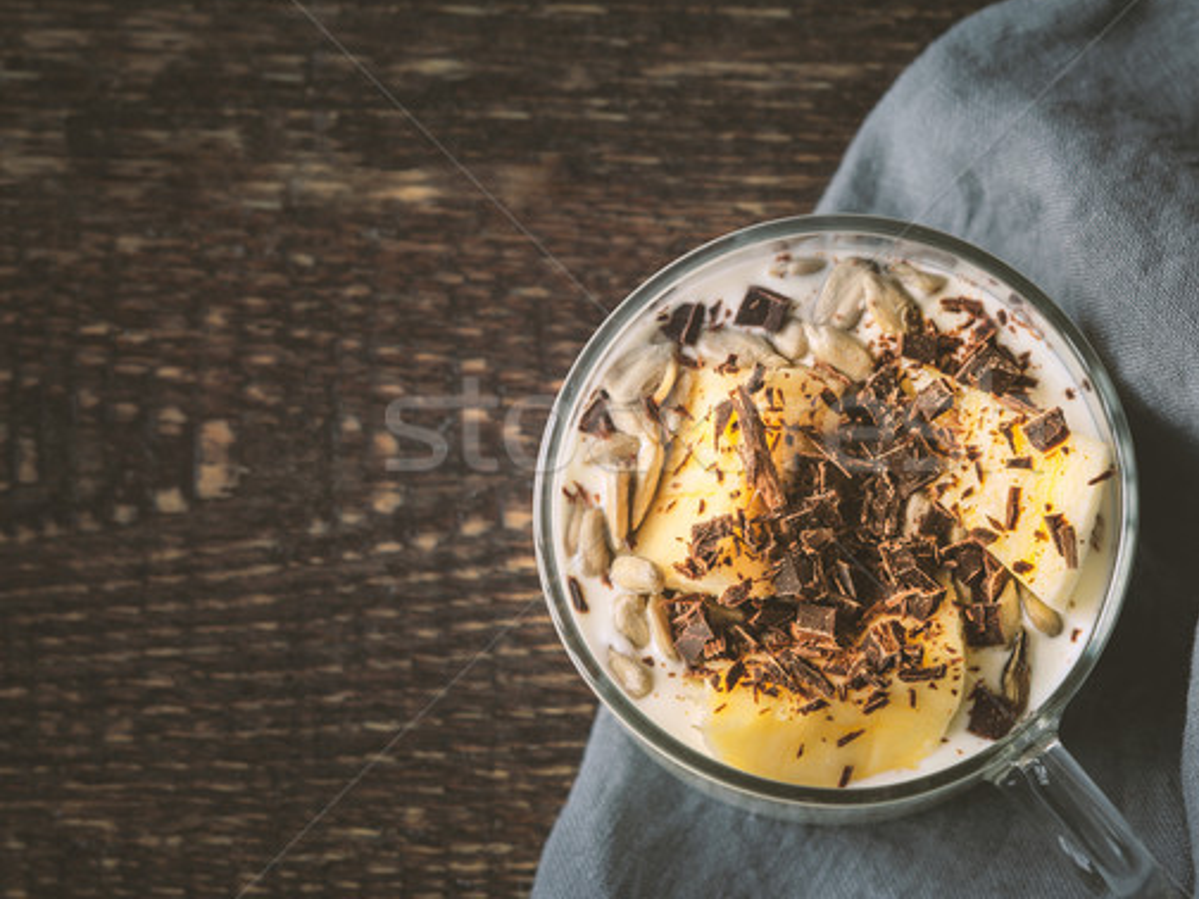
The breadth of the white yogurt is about 8.3 cm.
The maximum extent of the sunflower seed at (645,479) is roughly 1.4 cm.
